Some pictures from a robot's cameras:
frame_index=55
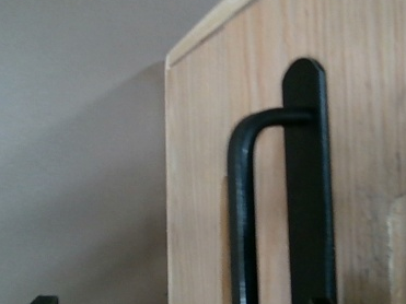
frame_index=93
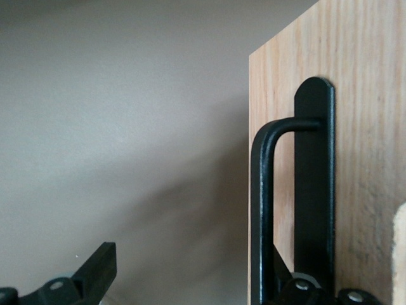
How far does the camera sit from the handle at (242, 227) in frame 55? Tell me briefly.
Its depth is about 155 mm.

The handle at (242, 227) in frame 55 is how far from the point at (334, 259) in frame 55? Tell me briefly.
Approximately 37 mm.

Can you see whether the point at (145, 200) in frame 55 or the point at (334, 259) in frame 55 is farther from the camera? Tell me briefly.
The farther one is the point at (145, 200) in frame 55.

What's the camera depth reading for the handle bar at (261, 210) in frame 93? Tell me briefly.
113 mm, roughly.

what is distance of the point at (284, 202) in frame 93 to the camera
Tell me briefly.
It's roughly 160 mm from the lens.

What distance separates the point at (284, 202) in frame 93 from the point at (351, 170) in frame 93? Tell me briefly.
Estimated: 55 mm.

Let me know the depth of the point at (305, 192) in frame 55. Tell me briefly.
168 mm from the camera.

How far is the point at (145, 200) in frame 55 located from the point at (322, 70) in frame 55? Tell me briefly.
The distance is about 258 mm.

